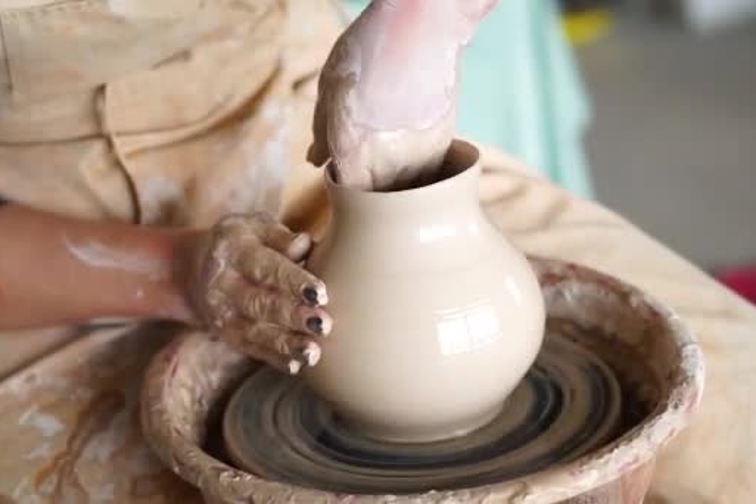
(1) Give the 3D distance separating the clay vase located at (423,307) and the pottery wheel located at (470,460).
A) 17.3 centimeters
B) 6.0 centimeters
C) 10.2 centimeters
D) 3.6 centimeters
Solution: C)
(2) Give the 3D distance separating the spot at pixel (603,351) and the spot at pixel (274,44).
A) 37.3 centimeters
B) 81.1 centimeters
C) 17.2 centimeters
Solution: A)
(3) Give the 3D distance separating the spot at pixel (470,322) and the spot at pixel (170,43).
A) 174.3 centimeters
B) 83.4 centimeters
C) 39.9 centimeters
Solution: C)
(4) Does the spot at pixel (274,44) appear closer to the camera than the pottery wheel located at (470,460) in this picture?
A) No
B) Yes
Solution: A)
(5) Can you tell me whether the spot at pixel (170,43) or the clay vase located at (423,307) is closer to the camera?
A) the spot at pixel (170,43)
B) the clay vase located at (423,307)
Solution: B)
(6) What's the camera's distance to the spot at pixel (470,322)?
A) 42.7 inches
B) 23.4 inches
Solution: A)
